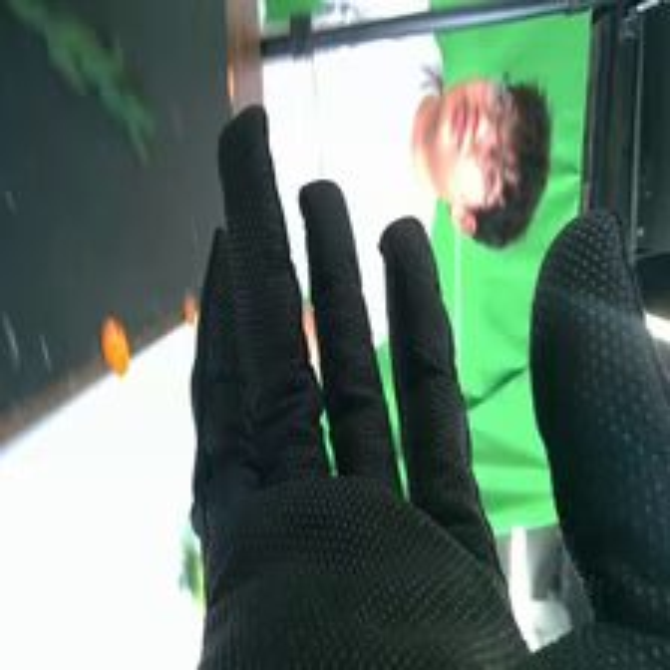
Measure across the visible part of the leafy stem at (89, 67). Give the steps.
True size ~ 3.5 cm
Edge pixels: (70, 86), (116, 42)
Apparent size = sqrt((116 - 70)**2 + (86 - 42)**2) = 64 px
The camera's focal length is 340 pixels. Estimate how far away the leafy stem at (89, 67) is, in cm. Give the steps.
Distance = focal length * true size / apparent size = 340 * 3.5 / 64 = 18.6 cm
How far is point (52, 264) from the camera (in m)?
0.152
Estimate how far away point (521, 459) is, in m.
1.588
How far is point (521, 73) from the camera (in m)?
1.241
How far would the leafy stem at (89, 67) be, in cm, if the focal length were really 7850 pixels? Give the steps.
Distance = focal length * true size / apparent size = 7850 * 3.5 / 64 = 429.3 cm
